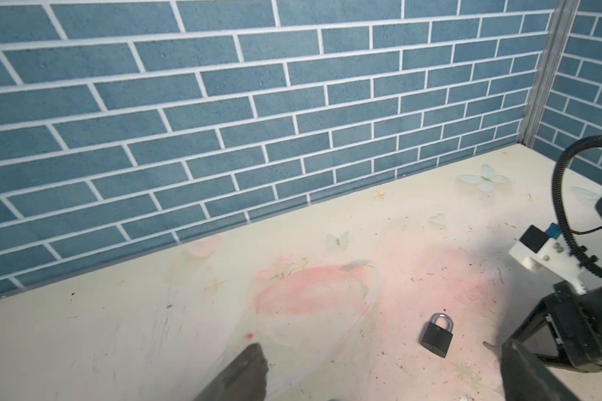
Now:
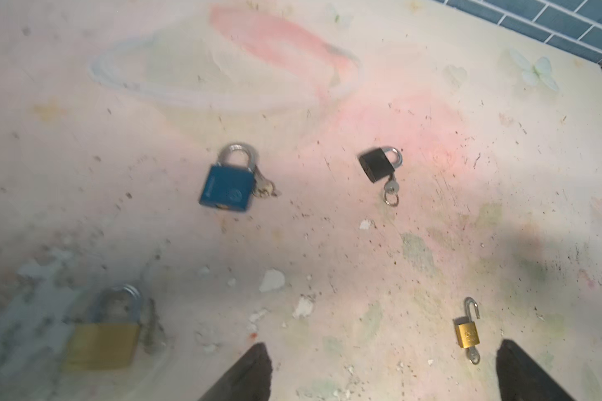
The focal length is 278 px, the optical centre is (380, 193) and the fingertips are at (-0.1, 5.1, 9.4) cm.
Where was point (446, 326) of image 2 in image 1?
out of view
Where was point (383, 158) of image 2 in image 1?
[438, 329]
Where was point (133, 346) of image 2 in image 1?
out of view
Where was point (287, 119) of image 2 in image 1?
[349, 349]
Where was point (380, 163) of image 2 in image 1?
[439, 336]
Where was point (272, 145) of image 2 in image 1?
[352, 383]
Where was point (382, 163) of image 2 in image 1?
[440, 335]
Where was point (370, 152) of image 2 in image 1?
[425, 331]
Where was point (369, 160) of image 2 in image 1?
[430, 340]
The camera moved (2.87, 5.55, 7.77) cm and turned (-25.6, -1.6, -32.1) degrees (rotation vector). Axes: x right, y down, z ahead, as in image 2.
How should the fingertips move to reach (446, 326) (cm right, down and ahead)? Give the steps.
Match in image 1: out of view, so can't triangulate
Estimated depth: about 28.0 cm
Right of the camera: about 6.6 cm
Down from the camera: about 12.5 cm
From the fingertips = (right, down, depth) - fingertips = (6.6, 12.5, 28.0) - (-0.1, 5.1, 9.4) = (6.7, 7.4, 18.6) cm
Between the fingers? no
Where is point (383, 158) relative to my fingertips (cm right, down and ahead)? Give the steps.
Match in image 1: (438, 329)
Lens distortion: small, but non-square pixels can throw off triangulation
Estimated depth: about 31.6 cm
Right of the camera: about 0.4 cm
Down from the camera: about -3.7 cm
From the fingertips = (right, down, depth) - fingertips = (0.4, -3.7, 31.6) - (-0.1, 5.1, 9.4) = (0.5, -8.8, 22.2) cm
Between the fingers? no
